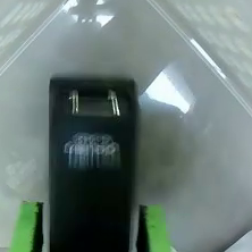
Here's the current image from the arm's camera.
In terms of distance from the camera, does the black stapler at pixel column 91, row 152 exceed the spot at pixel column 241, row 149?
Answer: No
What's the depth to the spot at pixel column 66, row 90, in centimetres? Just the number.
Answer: 12.5
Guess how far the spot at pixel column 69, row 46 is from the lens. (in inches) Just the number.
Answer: 6.3
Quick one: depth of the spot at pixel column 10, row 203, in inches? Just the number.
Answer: 7.1
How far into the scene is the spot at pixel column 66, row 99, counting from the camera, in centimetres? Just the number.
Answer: 12.3
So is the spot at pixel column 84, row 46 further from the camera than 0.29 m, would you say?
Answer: No
